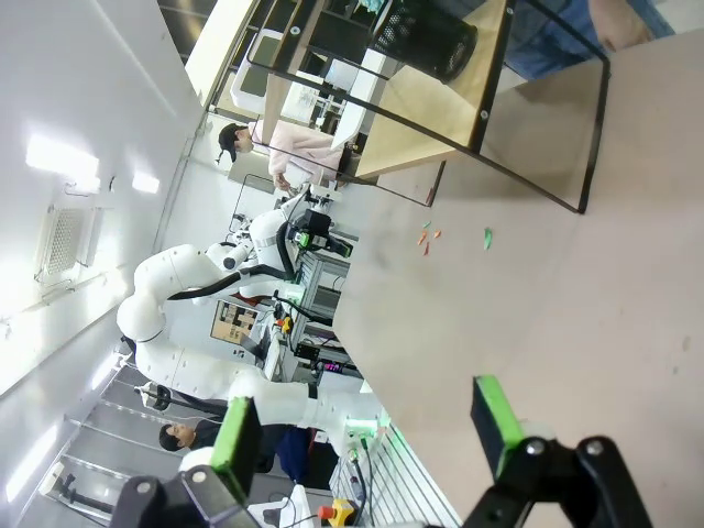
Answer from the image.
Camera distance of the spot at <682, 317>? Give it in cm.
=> 23.3 centimeters
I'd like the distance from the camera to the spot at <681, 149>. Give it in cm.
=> 26.6 centimeters
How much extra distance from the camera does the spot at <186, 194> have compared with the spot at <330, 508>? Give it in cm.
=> 324.9 centimeters
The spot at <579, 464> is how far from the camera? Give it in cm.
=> 8.2 centimeters
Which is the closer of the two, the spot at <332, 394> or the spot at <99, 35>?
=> the spot at <332, 394>
